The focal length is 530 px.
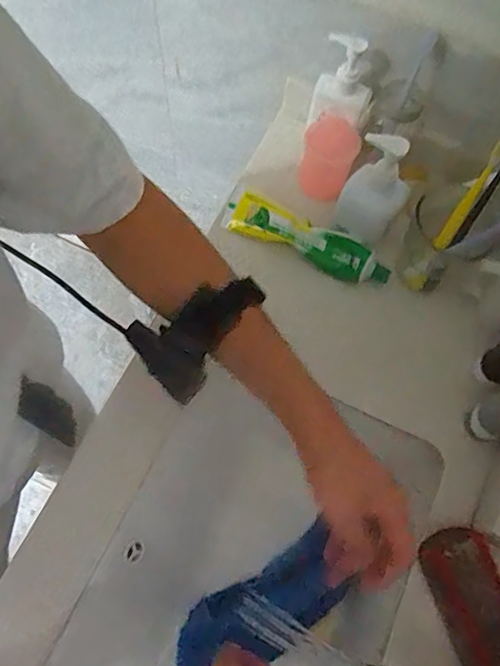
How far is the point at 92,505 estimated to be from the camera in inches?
20.82

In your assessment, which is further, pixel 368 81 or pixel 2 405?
pixel 368 81

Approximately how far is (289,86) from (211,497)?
498mm

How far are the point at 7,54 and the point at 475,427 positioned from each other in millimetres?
510

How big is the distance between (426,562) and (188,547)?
0.235 meters

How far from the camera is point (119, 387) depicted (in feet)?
1.738

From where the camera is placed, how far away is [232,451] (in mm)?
539

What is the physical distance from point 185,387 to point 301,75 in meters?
0.439

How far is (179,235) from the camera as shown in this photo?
0.385m

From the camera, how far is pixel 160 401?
0.535 meters

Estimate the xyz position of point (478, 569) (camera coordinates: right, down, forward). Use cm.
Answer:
(20.9, 21.6, 48.4)

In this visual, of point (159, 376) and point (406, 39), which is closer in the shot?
point (159, 376)

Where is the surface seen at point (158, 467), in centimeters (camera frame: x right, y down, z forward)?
(-9.4, 13.8, 54.1)

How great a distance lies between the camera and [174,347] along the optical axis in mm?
398

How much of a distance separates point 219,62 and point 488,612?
678 mm

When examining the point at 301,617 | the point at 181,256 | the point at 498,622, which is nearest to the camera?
the point at 181,256

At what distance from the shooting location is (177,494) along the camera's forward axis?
21.47 inches

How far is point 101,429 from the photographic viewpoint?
53.2 cm

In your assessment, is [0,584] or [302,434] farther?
[0,584]

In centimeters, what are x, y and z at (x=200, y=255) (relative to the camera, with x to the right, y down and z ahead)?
(-3.6, -5.6, 38.7)

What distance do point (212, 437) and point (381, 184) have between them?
1.024 feet

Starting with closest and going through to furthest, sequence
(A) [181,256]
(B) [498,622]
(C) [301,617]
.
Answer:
1. (A) [181,256]
2. (B) [498,622]
3. (C) [301,617]

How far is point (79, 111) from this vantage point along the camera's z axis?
12.52 inches
